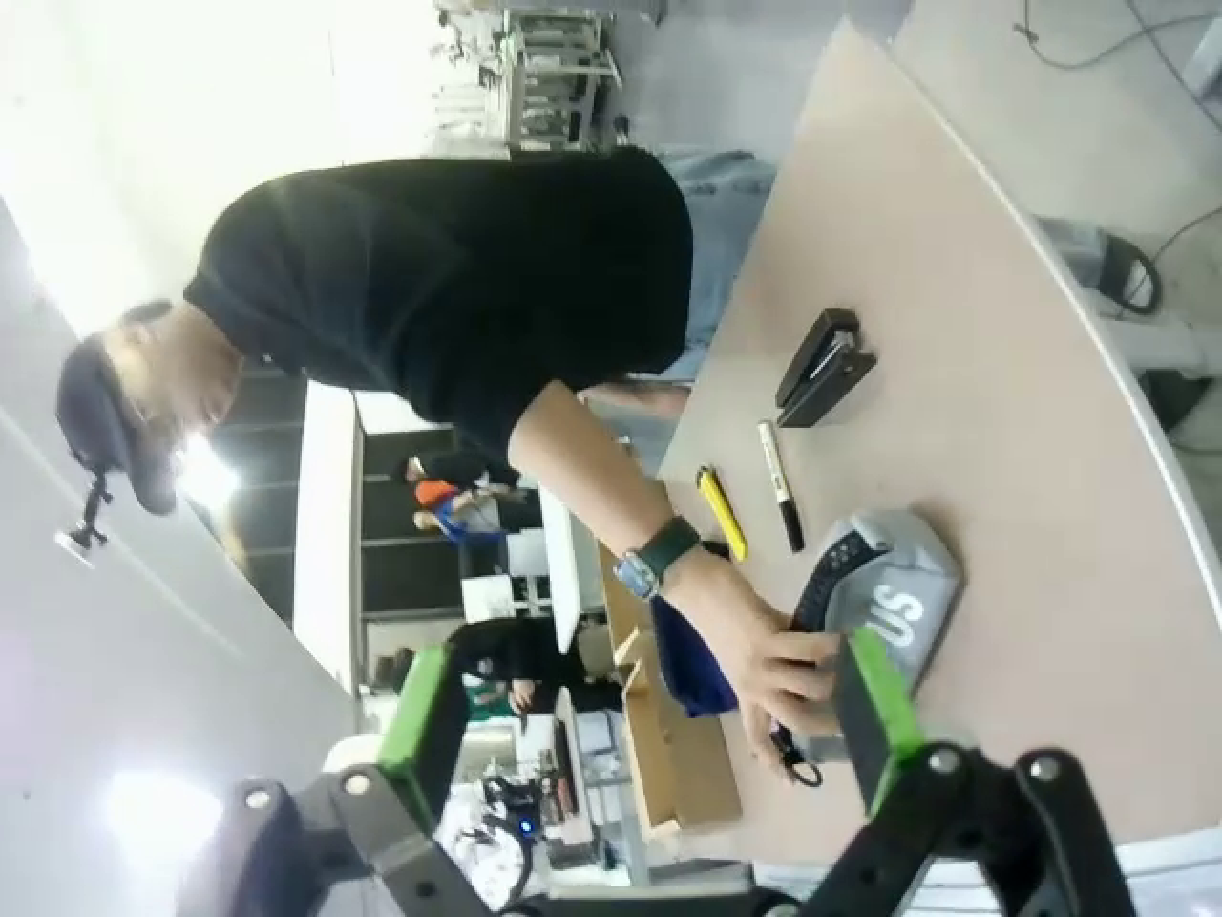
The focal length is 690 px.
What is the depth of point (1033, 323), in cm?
32.9
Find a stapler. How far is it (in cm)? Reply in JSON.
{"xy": [829, 363], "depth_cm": 51.0}
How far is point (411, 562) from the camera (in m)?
5.612
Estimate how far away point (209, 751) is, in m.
2.654
